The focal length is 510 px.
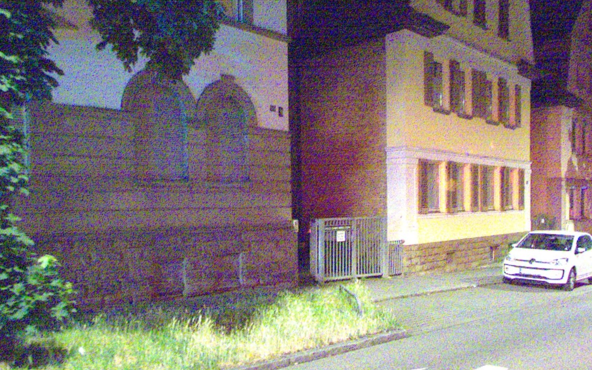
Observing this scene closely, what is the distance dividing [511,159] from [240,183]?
13447mm

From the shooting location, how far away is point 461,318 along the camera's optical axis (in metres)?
8.89

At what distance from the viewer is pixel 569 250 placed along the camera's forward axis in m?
14.2

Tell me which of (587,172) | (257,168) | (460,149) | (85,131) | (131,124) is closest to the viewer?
(85,131)

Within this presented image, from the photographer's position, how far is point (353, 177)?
16.2 m

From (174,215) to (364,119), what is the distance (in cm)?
846

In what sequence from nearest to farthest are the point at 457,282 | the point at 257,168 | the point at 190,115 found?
the point at 190,115 → the point at 257,168 → the point at 457,282

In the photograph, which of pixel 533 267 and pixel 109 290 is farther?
pixel 533 267

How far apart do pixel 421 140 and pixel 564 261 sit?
187 inches

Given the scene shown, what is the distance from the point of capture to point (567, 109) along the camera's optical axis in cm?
2494

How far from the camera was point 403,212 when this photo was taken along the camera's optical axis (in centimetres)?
1496

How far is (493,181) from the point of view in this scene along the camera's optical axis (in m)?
20.0

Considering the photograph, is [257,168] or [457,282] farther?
[457,282]

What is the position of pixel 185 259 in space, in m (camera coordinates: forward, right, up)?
(9.11, -2.02, -1.30)

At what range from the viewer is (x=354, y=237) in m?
13.1

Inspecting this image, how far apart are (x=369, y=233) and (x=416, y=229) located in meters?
2.21

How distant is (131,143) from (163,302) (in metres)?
2.69

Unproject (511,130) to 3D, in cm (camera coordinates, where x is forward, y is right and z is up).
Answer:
(2035, 782, 188)

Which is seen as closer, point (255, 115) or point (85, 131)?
point (85, 131)

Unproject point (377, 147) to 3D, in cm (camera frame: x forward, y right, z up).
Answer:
(1562, 234, 102)

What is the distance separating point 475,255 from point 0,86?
1622cm

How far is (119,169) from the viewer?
818 cm

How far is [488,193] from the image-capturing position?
18.6 meters
